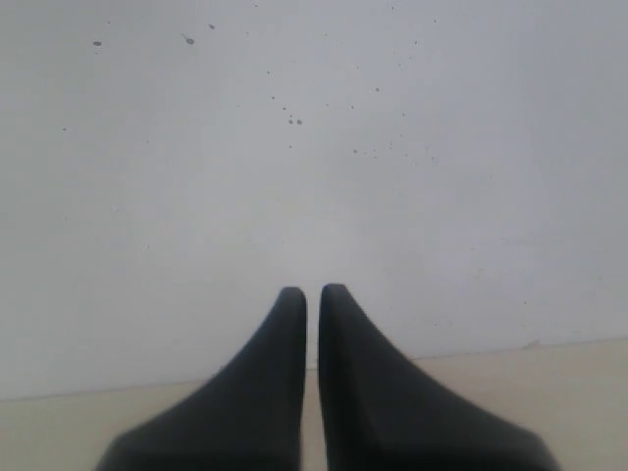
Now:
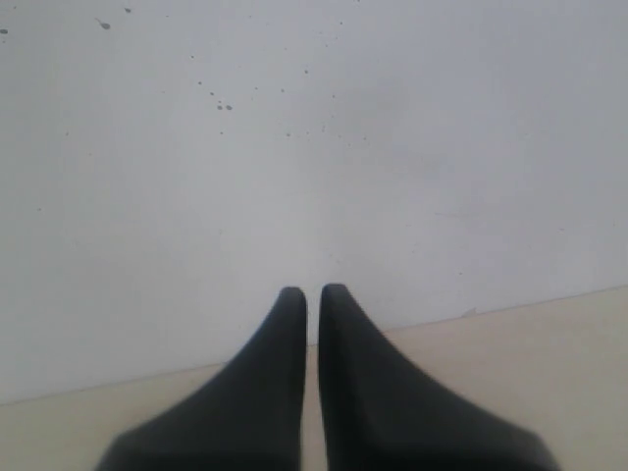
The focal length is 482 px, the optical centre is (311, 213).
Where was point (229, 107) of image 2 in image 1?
[299, 122]
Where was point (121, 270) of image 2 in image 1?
[185, 273]
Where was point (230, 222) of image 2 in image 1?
[291, 234]
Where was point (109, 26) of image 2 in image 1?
[193, 42]
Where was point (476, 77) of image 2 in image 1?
[552, 102]
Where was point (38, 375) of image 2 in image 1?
[101, 367]
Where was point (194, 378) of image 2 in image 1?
hidden
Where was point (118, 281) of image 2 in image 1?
[181, 283]
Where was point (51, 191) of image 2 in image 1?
[128, 194]
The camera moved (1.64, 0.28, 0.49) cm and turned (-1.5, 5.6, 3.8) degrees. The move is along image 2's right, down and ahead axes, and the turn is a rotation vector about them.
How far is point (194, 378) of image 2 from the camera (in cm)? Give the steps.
Same point in image 1: hidden, so can't triangulate
Depth ≈ 60.7 cm
